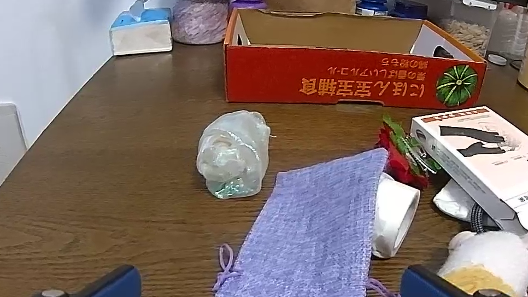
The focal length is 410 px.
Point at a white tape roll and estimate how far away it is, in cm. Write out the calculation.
Position in the image: (397, 201)
Edges: (386, 257), (400, 183)
Span in pixels = √((400 − 386)² + (257 − 183)²) = 75 px
Actual span ≈ 5.0 cm
Depth = focal length × actual span / span in pixels = 410 × 5.0 / 75 = 27.3 cm
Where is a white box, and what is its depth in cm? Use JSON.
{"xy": [512, 176], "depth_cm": 28.0}
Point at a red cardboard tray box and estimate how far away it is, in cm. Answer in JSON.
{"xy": [321, 58], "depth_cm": 44.6}
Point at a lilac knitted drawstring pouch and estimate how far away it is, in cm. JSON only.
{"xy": [300, 268], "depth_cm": 25.2}
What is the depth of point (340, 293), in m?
0.219
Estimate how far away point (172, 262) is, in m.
0.265
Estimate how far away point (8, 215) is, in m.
0.294
